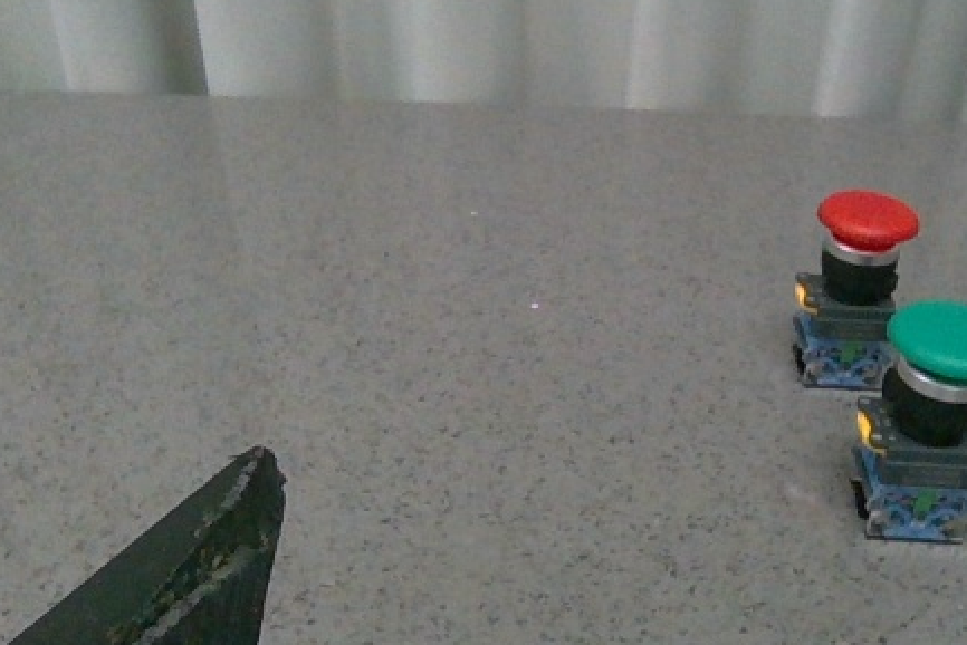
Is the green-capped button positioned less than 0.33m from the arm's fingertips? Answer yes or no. yes
